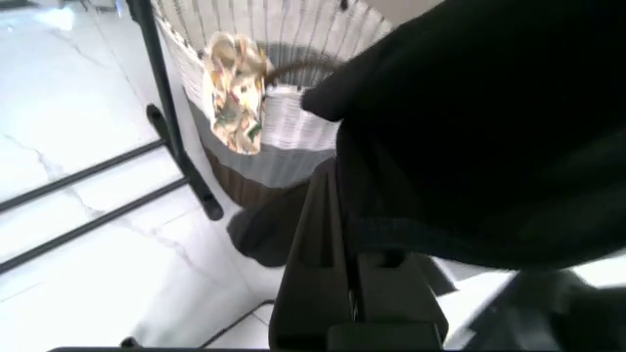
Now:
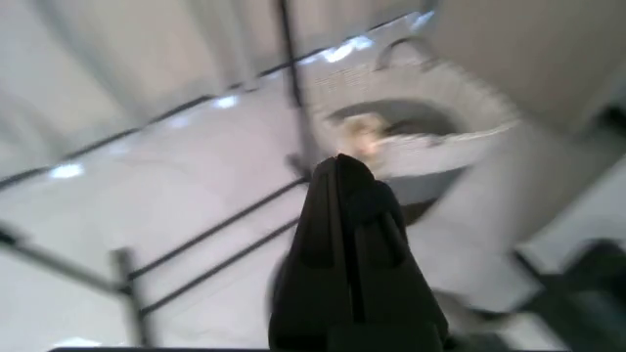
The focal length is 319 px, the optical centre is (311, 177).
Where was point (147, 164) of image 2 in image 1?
out of view
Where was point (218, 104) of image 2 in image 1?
[46, 17]
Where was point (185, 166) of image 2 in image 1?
out of view
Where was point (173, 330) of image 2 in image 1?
out of view
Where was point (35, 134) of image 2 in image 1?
out of view
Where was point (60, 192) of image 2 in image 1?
out of view
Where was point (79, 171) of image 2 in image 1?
out of view
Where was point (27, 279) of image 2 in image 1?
out of view
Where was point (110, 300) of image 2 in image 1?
out of view
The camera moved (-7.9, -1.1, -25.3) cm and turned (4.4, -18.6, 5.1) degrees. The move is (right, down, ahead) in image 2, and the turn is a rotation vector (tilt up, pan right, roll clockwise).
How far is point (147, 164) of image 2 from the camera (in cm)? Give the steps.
In image 1: out of view, so can't triangulate
Depth ≈ 137.7 cm
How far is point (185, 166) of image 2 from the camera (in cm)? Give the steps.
In image 1: out of view, so can't triangulate
Depth ≈ 135.3 cm
